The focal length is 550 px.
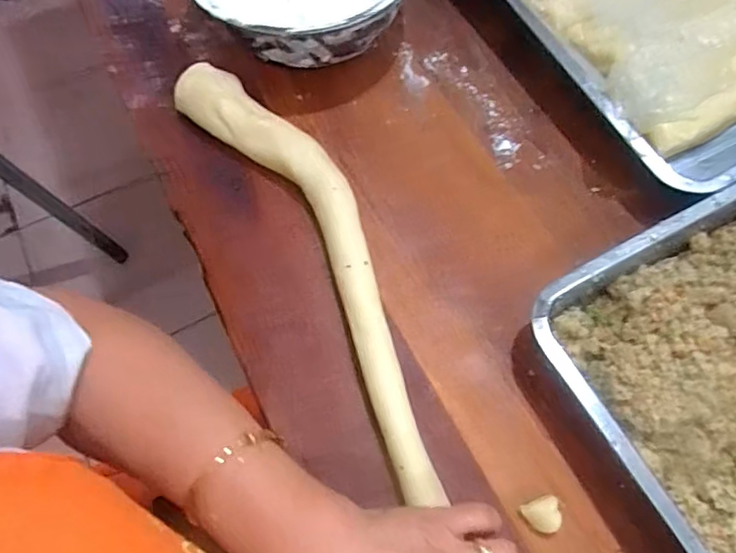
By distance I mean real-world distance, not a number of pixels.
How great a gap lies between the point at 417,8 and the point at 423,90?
11.0cm

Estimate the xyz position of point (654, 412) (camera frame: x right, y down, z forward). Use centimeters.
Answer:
(19.0, 9.0, 35.3)

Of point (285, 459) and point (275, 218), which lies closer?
point (285, 459)

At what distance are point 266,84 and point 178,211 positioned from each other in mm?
160

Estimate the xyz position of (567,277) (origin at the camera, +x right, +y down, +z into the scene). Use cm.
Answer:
(15.0, 0.0, 40.2)

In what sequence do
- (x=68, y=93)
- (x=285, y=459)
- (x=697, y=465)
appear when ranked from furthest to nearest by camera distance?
1. (x=68, y=93)
2. (x=697, y=465)
3. (x=285, y=459)

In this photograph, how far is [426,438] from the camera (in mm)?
405

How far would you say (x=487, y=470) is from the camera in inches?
15.47

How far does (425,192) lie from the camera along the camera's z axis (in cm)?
49.9

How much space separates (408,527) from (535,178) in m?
0.322

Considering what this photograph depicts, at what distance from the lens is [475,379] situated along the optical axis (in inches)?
16.50

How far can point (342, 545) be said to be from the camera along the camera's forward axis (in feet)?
0.989

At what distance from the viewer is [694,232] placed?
1.367 ft

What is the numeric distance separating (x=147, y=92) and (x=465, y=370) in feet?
1.390

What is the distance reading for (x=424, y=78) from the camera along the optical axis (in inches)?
21.65

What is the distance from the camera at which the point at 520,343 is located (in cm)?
42.4

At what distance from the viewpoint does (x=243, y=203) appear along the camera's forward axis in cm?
49.8

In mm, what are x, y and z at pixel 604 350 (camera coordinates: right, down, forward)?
(175, 55, 396)

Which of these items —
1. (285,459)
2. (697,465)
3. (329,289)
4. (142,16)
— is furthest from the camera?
(142,16)

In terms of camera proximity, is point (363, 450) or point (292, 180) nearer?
point (363, 450)

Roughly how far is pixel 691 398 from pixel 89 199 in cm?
138.1

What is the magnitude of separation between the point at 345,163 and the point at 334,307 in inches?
5.97

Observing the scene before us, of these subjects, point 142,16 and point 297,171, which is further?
point 142,16
